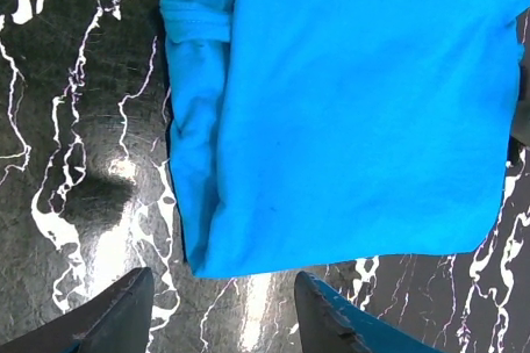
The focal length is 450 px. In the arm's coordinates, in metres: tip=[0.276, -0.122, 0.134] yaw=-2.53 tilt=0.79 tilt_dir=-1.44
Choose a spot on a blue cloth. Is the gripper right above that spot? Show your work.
Blue cloth: pixel (345, 71)
Going straight down, the gripper lands at: (134, 218)
Gap right in the picture ≈ 0.121 m
Gap up in the picture ≈ 0.086 m
Picture right, in the arm's axes = (cos(yaw), sin(yaw)) = (cos(-2.53), sin(-2.53)) = (-0.819, -0.574)
Picture up, in the arm's axes = (-sin(yaw), cos(yaw)) = (0.574, -0.819)
Move = gap right · picture right + gap up · picture up = 0.121 · (-0.819, -0.574) + 0.086 · (0.574, -0.819) = (-0.050, -0.140) m
Goal = tip + move = (0.276, -0.122) + (-0.050, -0.140) = (0.226, -0.262) m
Distance to move = √((-0.050)² + (-0.140)²) = 0.149 m
Lined up (within 0.02 m)? 0.149 ≥ 0.02, so no
